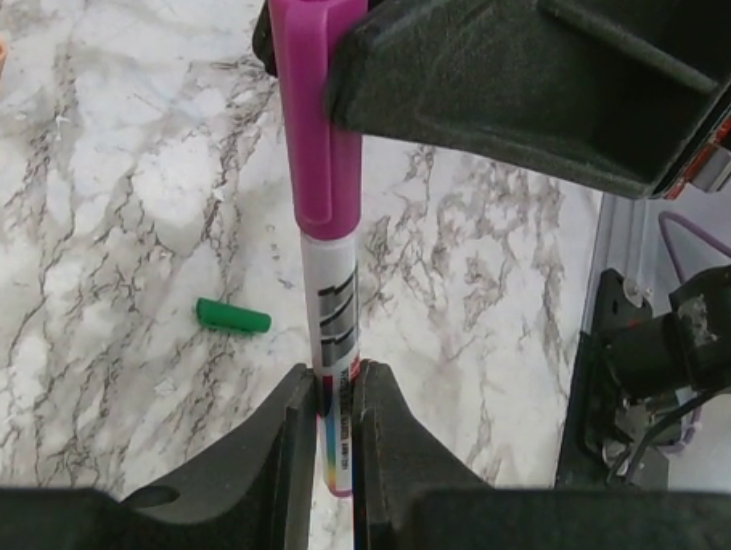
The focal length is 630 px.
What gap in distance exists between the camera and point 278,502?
8.2 cm

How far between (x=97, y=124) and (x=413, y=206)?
0.743ft

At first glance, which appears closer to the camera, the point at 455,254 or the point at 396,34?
the point at 396,34

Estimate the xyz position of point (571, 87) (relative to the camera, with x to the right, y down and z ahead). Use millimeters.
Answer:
(35, -32, 108)

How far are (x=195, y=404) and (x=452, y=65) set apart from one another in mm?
268

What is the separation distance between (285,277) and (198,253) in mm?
55

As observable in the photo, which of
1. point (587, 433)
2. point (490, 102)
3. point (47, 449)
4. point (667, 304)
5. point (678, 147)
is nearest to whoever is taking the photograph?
point (490, 102)

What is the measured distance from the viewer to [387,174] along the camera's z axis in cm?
47.2

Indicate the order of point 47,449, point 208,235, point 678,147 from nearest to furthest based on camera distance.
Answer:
point 678,147 → point 47,449 → point 208,235

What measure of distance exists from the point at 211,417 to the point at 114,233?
0.107 meters

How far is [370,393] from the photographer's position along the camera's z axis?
120mm

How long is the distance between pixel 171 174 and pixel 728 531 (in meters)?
0.360

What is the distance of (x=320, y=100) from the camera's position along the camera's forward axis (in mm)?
83

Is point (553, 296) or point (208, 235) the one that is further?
point (553, 296)

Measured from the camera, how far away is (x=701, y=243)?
756 millimetres

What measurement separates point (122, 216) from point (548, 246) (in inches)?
14.70

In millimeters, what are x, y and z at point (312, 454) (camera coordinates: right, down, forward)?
(-11, 37, 130)

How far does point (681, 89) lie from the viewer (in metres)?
0.118

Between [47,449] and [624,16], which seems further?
[47,449]

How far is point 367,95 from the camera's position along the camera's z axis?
79mm

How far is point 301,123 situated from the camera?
0.279 feet

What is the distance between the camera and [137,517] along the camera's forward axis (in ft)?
0.134

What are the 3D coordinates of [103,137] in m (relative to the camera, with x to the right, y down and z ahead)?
(-0.142, -0.075, 0.344)
